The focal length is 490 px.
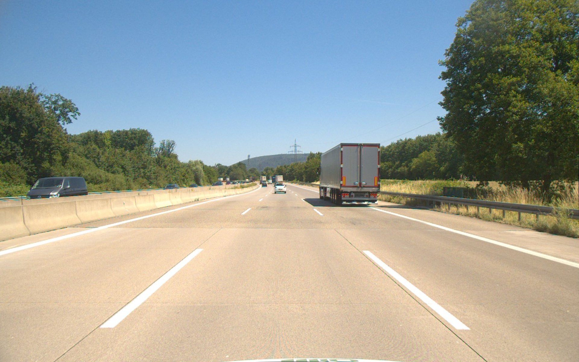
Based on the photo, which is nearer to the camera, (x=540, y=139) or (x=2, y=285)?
(x=2, y=285)

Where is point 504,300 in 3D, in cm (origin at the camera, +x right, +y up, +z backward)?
(280, -155, -648)

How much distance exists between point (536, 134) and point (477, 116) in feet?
12.9

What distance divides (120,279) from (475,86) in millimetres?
26051

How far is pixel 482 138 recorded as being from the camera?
33314 mm

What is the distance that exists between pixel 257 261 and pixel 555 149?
27756 millimetres

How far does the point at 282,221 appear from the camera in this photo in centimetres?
1892

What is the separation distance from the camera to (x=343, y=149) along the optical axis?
30279 millimetres

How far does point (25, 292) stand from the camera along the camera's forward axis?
21.8 ft

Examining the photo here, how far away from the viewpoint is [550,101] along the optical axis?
28.9 meters

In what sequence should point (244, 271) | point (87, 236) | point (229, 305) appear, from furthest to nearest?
1. point (87, 236)
2. point (244, 271)
3. point (229, 305)

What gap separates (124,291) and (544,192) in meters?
30.1

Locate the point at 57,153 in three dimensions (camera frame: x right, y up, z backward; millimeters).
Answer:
(-37432, 3666, -77036)

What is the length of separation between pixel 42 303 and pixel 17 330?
1160mm

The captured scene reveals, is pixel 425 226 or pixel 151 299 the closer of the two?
pixel 151 299

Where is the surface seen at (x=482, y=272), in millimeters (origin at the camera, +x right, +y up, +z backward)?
(3273, -1561, -8474)

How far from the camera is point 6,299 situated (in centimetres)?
639

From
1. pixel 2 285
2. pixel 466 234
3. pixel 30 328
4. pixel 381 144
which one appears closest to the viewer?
pixel 30 328

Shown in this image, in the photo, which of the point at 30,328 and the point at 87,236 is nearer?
the point at 30,328

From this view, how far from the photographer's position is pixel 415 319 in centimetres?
555

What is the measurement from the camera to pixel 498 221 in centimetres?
1957

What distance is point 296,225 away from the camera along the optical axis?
682 inches

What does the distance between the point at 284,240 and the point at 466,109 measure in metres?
19.6
